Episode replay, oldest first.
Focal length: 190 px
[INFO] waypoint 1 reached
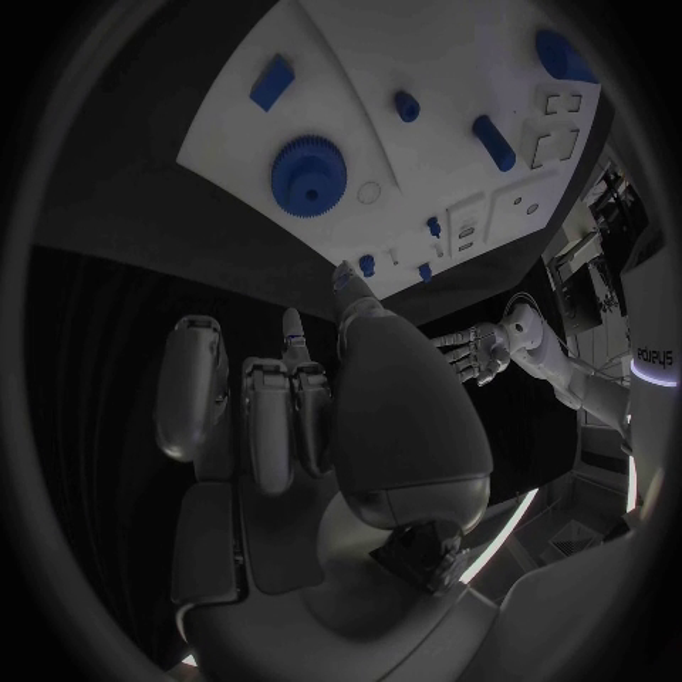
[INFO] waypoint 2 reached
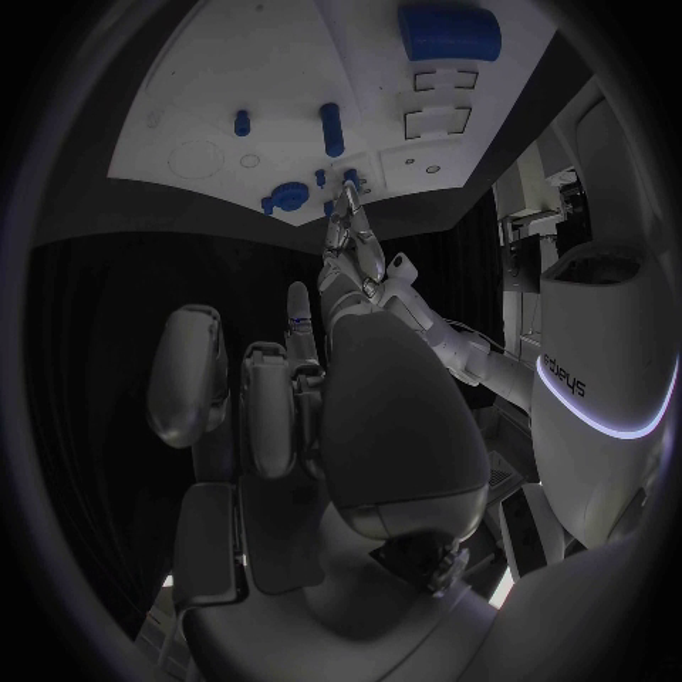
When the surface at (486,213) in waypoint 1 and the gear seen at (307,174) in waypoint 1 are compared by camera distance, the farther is the surface at (486,213) in waypoint 1.
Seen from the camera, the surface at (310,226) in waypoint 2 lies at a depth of 466 millimeters.
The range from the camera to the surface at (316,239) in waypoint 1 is 212 millimeters.
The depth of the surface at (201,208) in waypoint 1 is 133 millimeters.
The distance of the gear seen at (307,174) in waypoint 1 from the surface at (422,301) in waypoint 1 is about 449 millimeters.
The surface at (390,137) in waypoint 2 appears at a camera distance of 176 millimeters.
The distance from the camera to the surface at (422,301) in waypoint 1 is 484 millimeters.
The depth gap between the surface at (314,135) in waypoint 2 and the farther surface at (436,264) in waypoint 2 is 1068 millimeters.
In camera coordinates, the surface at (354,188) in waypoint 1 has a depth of 157 millimeters.
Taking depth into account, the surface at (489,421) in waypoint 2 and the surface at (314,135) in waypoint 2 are 3133 millimeters apart.
